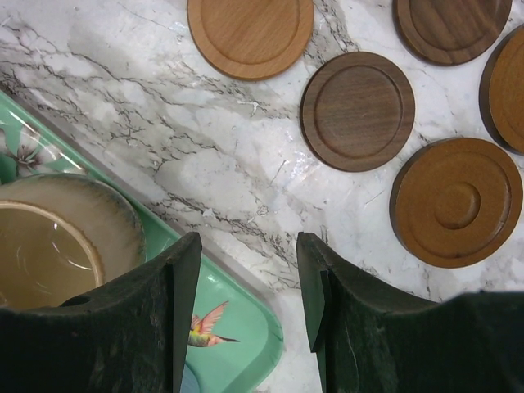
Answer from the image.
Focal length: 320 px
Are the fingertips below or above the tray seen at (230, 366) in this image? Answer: In the image, the fingertips are above the tray seen at (230, 366).
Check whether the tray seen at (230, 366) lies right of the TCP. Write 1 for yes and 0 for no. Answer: 0
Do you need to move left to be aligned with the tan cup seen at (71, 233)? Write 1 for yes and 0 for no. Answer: 1
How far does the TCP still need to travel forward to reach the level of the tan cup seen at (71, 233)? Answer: 9 mm more.
